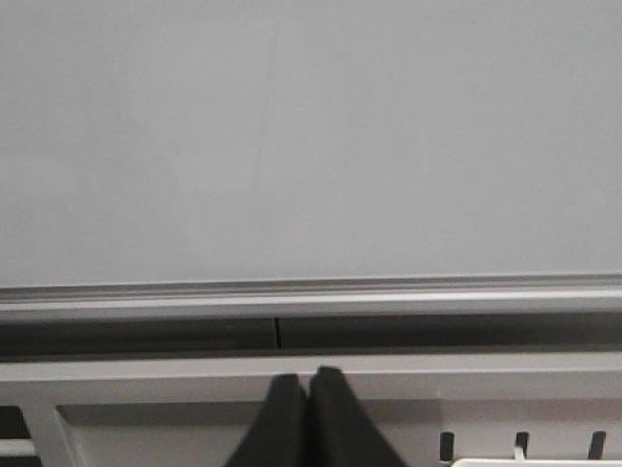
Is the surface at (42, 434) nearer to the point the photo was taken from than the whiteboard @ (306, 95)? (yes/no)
no

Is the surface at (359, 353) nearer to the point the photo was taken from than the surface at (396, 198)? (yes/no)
no

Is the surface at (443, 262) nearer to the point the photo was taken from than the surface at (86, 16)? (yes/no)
no

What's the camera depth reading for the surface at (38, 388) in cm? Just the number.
34.9

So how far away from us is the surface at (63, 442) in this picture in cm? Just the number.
36.7

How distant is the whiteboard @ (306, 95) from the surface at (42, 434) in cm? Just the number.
24.3

